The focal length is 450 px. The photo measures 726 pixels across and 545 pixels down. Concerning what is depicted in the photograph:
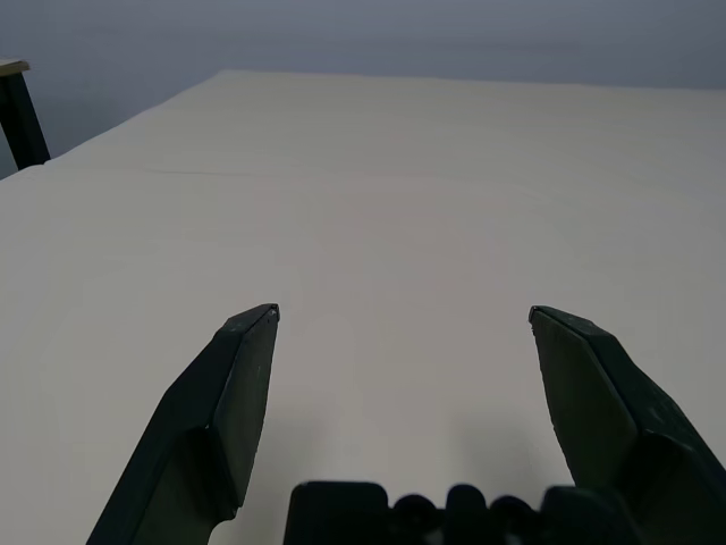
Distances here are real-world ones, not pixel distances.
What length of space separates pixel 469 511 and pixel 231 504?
0.146ft

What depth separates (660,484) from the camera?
74 millimetres

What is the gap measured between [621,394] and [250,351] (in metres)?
0.073

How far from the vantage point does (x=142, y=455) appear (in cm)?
6.7

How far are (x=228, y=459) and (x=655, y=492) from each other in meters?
0.073

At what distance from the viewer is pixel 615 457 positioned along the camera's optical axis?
79 millimetres

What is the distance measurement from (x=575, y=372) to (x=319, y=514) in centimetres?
6.4

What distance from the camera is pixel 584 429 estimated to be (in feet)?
0.296

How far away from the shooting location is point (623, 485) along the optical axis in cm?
7.8

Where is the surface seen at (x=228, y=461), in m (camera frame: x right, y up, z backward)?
(-0.023, -0.032, -0.078)

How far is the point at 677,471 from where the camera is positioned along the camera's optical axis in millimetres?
71

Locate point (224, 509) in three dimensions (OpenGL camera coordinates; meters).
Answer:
(-0.025, -0.042, -0.082)

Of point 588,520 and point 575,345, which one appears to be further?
point 575,345

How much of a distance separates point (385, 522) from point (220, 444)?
3.2 centimetres

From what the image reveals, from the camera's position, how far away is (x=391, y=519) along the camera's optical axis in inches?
2.39

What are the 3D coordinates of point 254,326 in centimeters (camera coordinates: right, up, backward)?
(-2.4, -1.1, -10.1)

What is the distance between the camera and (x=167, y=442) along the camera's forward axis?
69mm

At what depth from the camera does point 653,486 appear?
2.95 inches
